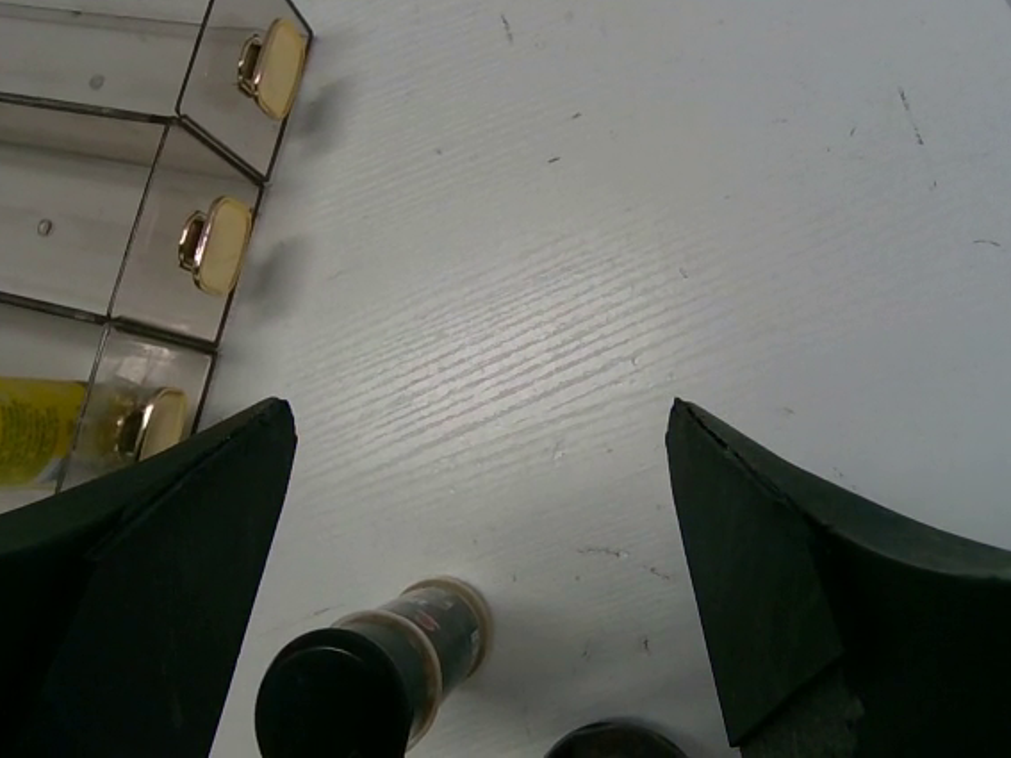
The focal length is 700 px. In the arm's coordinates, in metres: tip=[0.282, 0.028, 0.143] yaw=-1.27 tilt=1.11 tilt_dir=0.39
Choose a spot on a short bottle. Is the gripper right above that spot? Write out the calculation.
Short bottle: pixel (9, 430)
Where the gripper would land: (558, 454)
Error right in the image ~ -0.176 m
Error up in the image ~ 0.004 m
Image right, in the arm's axes = (cos(yaw), sin(yaw)) = (cos(-1.27), sin(-1.27)) = (0.296, -0.955)
Image up, in the arm's axes = (-sin(yaw), cos(yaw)) = (0.955, 0.296)
Move = error right * image right + error up * image up = -0.176 * (0.296, -0.955) + 0.004 * (0.955, 0.296) = (-0.048, 0.169) m
New position = tip + move = (0.282, 0.028) + (-0.048, 0.169) = (0.234, 0.197) m
Distance to move = sqrt((-0.048)**2 + 0.169**2) = 0.176 m
Lined up (within 0.02 m)? 0.176 >= 0.02, so no
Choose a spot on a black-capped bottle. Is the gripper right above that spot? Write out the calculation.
Black-capped bottle: pixel (362, 687)
Where the gripper would land: (558, 454)
Error right in the image ~ -0.036 m
Error up in the image ~ -0.062 m
Image right, in the arm's axes = (cos(yaw), sin(yaw)) = (cos(-1.27), sin(-1.27)) = (0.296, -0.955)
Image up, in the arm's axes = (-sin(yaw), cos(yaw)) = (0.955, 0.296)
Move = error right * image right + error up * image up = -0.036 * (0.296, -0.955) + (-0.062) * (0.955, 0.296) = (-0.070, 0.016) m
New position = tip + move = (0.282, 0.028) + (-0.070, 0.016) = (0.212, 0.044) m
Distance to move = sqrt((-0.070)**2 + 0.016**2) = 0.072 m
Lined up (within 0.02 m)? 0.072 >= 0.02, so no
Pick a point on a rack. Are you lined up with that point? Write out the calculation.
Rack: pixel (100, 136)
Where the gripper would land: (558, 454)
Error right in the image ~ -0.221 m
Error up in the image ~ 0.153 m
Image right, in the arm's axes = (cos(yaw), sin(yaw)) = (cos(-1.27), sin(-1.27)) = (0.296, -0.955)
Image up, in the arm's axes = (-sin(yaw), cos(yaw)) = (0.955, 0.296)
Move = error right * image right + error up * image up = -0.221 * (0.296, -0.955) + 0.153 * (0.955, 0.296) = (0.081, 0.256) m
New position = tip + move = (0.282, 0.028) + (0.081, 0.256) = (0.363, 0.284) m
Distance to move = sqrt(0.081**2 + 0.256**2) = 0.269 m
Lined up (within 0.02 m)? 0.269 >= 0.02, so no
